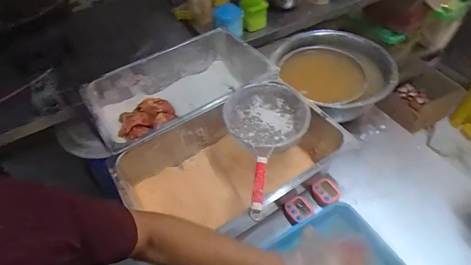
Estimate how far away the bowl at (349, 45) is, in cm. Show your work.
Edges: (293, 35), (368, 110)
True span: about 34.8 cm
Apparent span = sqrt((368 - 293)^2 + (110 - 35)^2) = 106 px
Focal length: about 300 px
Distance from the camera = focal length * true span / apparent span = 300 * 34.8 / 106 = 98.5 cm
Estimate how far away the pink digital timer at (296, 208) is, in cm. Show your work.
Edges: (285, 216), (310, 203)
True span: about 7.0 cm
Apparent span = sqrt((310 - 285)^2 + (216 - 203)^2) = 28 px
Distance from the camera = focal length * true span / apparent span = 300 * 7.0 / 28 = 75.0 cm
